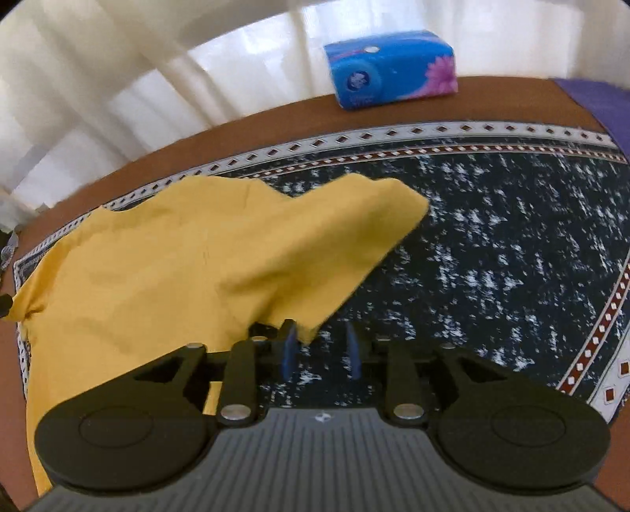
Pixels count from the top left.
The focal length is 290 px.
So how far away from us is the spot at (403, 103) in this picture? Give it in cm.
27
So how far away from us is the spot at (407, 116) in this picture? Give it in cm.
26
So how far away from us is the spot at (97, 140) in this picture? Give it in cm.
37
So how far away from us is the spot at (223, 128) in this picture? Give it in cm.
35
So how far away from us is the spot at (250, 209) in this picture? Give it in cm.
22
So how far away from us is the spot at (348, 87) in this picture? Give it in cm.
26
